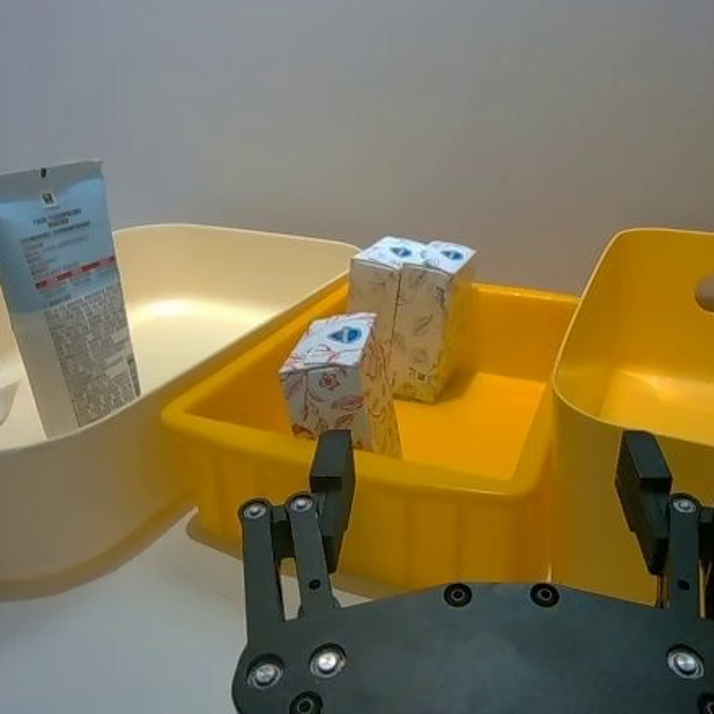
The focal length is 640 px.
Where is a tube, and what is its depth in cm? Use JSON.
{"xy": [46, 217], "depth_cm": 30.9}
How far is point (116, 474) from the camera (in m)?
0.29
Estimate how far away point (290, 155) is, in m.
0.57
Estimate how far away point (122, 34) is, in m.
0.58
